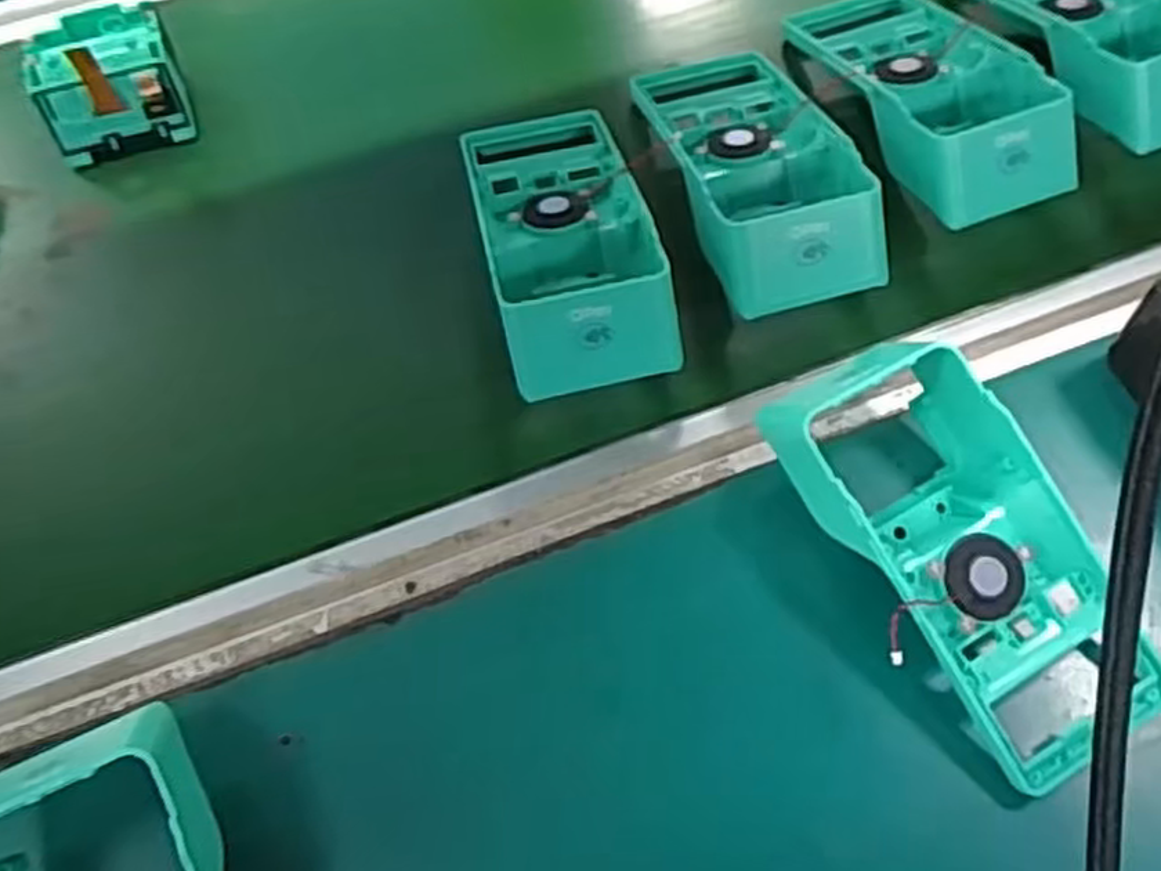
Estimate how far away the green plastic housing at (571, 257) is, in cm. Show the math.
Edges: (546, 116), (608, 388)
Real span ≈ 14.0 cm
Span in pixels = √((608 - 546)² + (388 - 116)²) = 279 px
Focal length ≈ 990 px
Distance = focal length · real span / span in pixels = 990 · 14.0 / 279 = 49.7 cm
